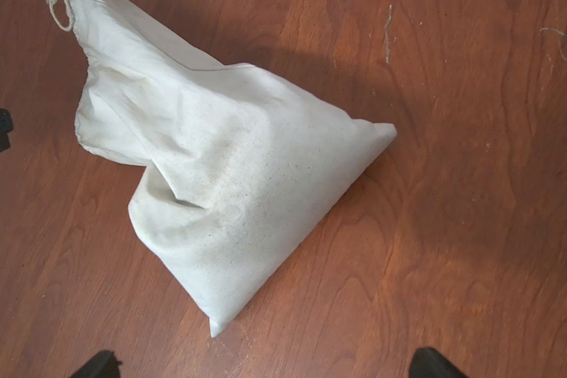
Operator: How should I move — left/right, up/down — so the gripper aims at the bag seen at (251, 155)?
Robot: left 0.4 inches, up 1.1 inches
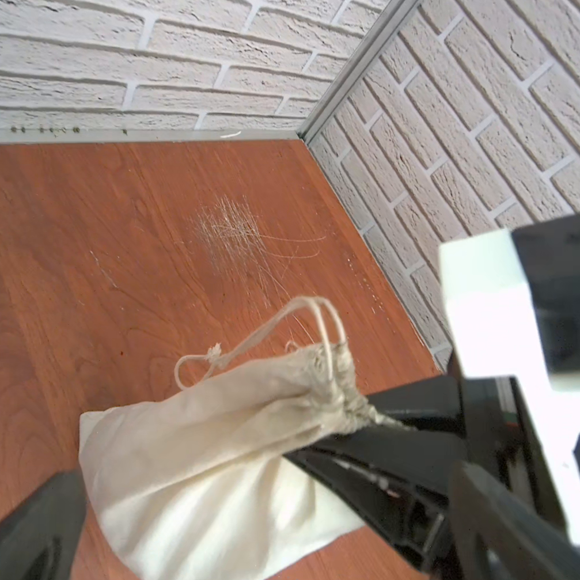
Operator: How should I move — left/right, up/down — so the gripper aims at the bag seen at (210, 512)?
Robot: left 1.1 inches, down 4.0 inches
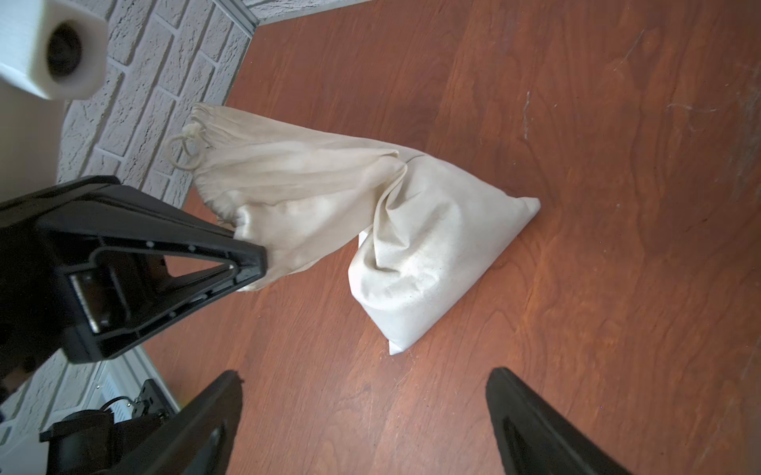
Operator: How should I move — left/right, up/down — so the gripper aims at the bag seen at (305, 189)?
Robot: left 1.5 inches, up 1.5 inches
